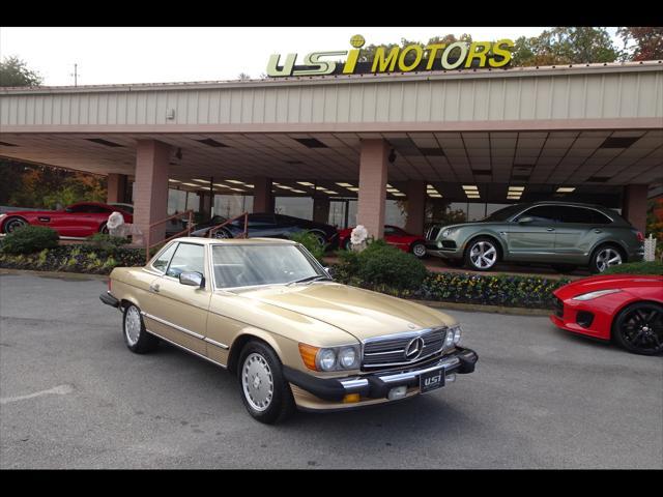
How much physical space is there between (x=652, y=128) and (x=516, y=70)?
317cm

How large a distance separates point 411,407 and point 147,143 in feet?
44.5

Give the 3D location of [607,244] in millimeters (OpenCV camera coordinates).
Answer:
(6274, -82, 10805)

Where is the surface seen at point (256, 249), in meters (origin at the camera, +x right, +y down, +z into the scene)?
(-0.79, 0.01, 5.01)

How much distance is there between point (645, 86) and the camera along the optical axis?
406 inches

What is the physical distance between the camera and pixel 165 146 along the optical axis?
51.2 ft

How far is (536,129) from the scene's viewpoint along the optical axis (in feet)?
36.4

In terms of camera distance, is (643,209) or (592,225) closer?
(592,225)

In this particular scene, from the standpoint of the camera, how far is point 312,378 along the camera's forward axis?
11.0ft

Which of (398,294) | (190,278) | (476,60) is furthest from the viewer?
(476,60)

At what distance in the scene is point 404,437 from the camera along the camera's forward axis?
3621 millimetres

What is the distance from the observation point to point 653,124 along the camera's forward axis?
33.8 ft

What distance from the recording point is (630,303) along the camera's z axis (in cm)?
628

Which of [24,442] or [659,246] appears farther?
[659,246]

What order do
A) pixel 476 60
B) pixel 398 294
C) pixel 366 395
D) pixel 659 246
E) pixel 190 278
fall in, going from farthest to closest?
1. pixel 659 246
2. pixel 476 60
3. pixel 398 294
4. pixel 190 278
5. pixel 366 395

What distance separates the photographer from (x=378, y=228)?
12961mm

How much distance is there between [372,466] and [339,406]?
44 centimetres

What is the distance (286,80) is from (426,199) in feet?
40.4

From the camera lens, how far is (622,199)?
2109 centimetres

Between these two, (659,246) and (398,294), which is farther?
(659,246)

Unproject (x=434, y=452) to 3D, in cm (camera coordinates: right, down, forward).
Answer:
(73, 146, 339)

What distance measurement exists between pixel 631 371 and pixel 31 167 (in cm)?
3900

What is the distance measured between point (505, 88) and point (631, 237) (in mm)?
4449
